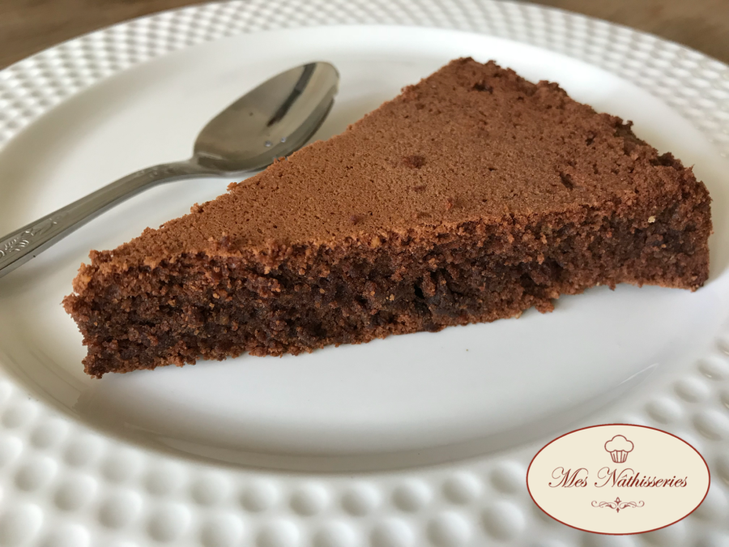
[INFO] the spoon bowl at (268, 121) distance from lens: 17.1 centimeters
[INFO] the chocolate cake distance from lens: 12.9 centimeters
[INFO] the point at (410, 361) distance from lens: 13.6 centimeters
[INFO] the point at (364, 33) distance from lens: 19.6 centimeters
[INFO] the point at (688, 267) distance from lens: 13.9 centimeters
